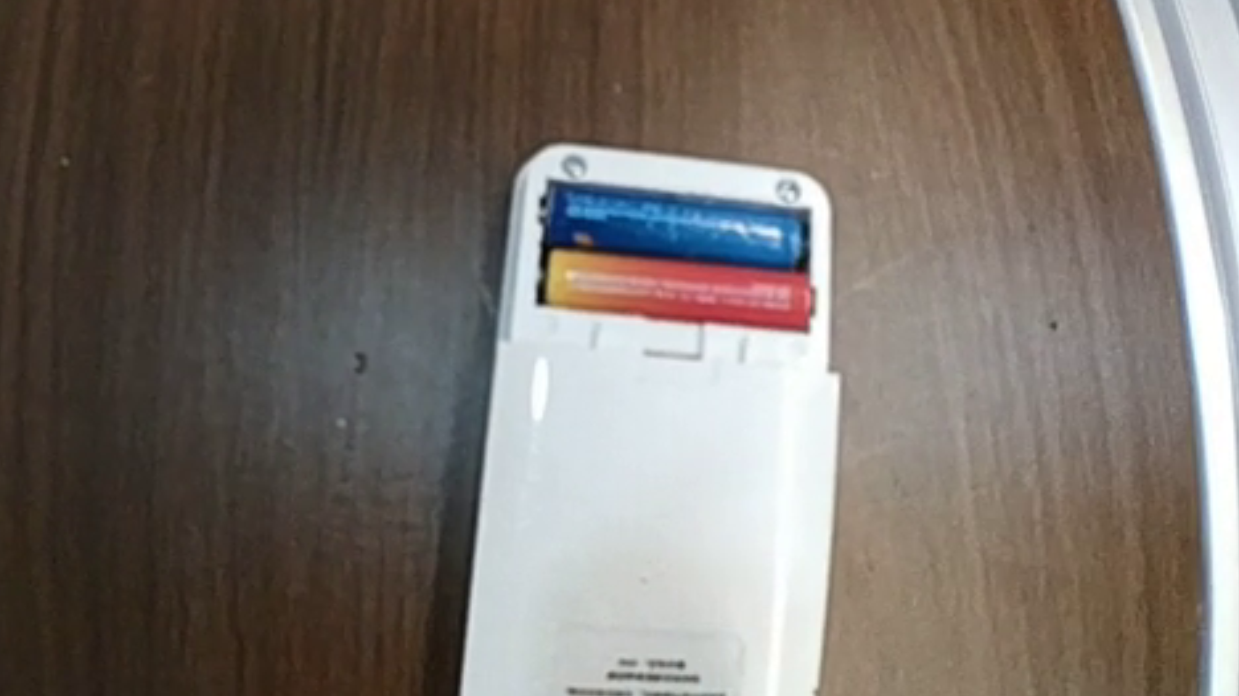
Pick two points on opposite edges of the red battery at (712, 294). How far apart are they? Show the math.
Actual size ≈ 4.2 cm
Edges: (547, 278), (811, 304)
Size in pixels = √((811 - 547)² + (304 - 278)²) = 265 px
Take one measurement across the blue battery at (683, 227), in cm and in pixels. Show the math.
Actual size ≈ 4.4 cm
Edges: (546, 213), (809, 241)
Size in pixels = √((809 - 546)² + (241 - 213)²) = 264 px
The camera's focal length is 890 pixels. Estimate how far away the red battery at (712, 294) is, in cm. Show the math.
Distance = focal length × actual size / size in pixels = 890 × 4.2 / 265 = 14.1 cm
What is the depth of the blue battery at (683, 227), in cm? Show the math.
Distance = focal length × actual size / size in pixels = 890 × 4.4 / 264 = 14.8 cm
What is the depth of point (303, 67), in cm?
16.3
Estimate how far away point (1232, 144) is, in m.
0.162
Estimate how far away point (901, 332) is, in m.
0.153
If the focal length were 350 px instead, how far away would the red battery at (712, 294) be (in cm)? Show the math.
Distance = focal length × actual size / size in pixels = 350 × 4.2 / 265 = 5.5 cm
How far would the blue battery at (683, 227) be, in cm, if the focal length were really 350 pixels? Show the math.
Distance = focal length × actual size / size in pixels = 350 × 4.4 / 264 = 5.8 cm
